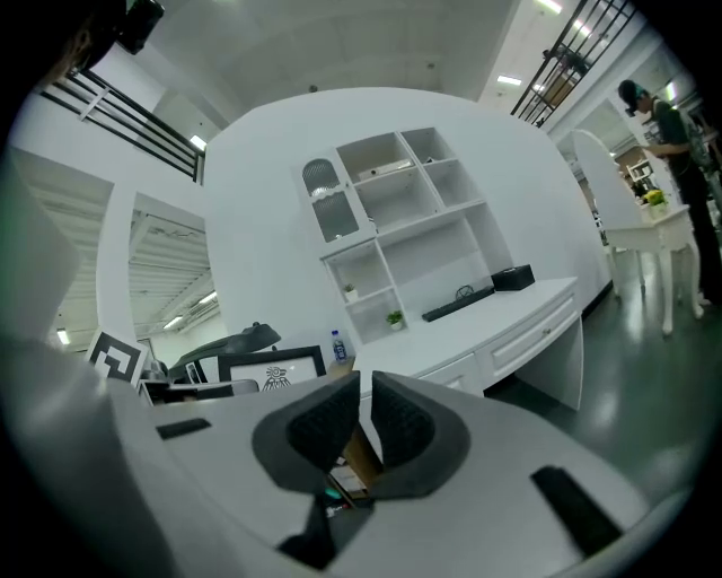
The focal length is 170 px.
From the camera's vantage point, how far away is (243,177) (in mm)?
1264

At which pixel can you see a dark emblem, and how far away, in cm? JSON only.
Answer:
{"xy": [271, 370], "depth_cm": 20.0}

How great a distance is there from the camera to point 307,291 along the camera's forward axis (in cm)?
115.2

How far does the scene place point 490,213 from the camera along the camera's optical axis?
810mm

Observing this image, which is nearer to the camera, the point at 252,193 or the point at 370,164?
the point at 370,164

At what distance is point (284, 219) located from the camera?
119.9 cm

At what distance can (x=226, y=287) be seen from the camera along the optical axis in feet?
4.10

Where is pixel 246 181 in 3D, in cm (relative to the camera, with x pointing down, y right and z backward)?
(-101.3, -112.0, -125.8)

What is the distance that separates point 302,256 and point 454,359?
1099mm

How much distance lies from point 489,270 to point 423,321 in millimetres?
598

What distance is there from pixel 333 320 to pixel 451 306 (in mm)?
746

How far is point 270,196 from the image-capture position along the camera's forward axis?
4.011 ft

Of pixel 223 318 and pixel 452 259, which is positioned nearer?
pixel 452 259

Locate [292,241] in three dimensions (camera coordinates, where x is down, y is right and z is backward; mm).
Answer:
(-350, -535, -1180)

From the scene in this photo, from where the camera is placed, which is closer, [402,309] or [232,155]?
[402,309]

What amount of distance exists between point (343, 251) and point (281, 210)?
0.81 metres

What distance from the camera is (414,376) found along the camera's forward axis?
0.43m

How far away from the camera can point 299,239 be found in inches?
46.22
